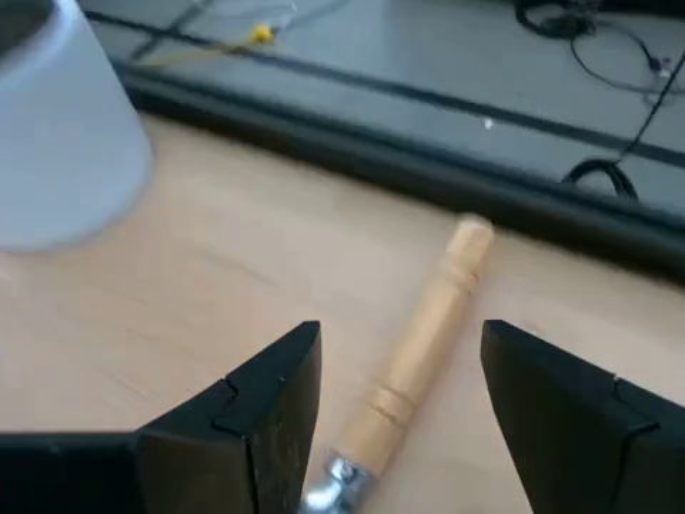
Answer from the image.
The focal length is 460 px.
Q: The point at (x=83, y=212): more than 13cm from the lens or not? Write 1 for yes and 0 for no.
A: 1
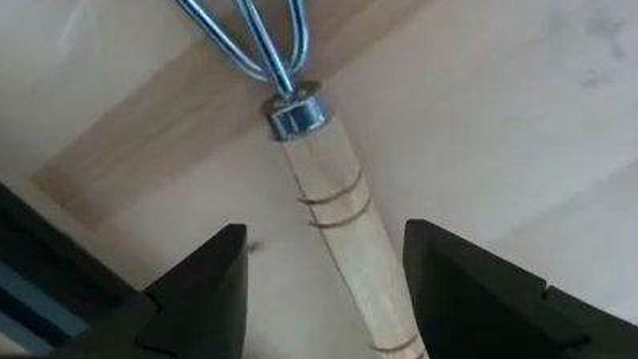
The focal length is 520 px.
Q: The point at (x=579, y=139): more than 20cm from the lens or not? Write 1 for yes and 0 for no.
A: 0
